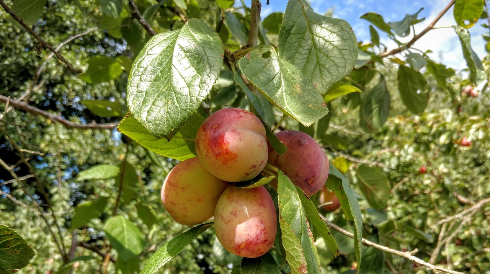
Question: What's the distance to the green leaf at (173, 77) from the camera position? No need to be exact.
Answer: 23 centimeters.

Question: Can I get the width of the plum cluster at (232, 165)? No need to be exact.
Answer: 10 centimeters.

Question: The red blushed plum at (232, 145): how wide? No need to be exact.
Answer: 4 centimeters.

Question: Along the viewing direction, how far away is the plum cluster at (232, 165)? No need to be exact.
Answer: 25 centimeters.

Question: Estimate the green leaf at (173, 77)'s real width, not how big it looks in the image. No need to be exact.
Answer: 4 centimeters.

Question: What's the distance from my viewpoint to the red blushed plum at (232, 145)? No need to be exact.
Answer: 24 centimeters.

